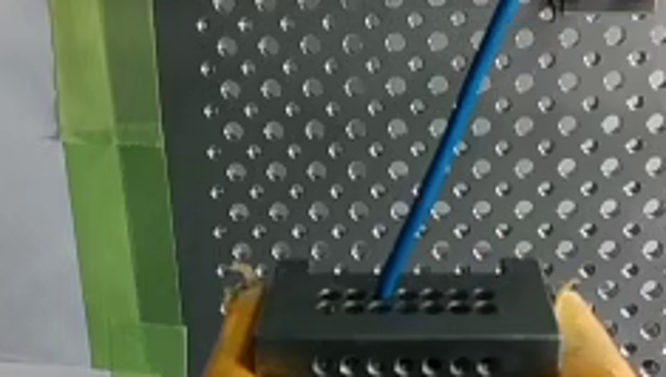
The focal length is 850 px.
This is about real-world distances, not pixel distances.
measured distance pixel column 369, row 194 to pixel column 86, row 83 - 15 centimeters
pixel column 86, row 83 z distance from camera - 42 centimeters
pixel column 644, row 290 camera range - 40 centimeters
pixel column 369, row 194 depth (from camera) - 41 centimeters
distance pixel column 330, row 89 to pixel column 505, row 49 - 8 centimeters
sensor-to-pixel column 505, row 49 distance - 39 centimeters
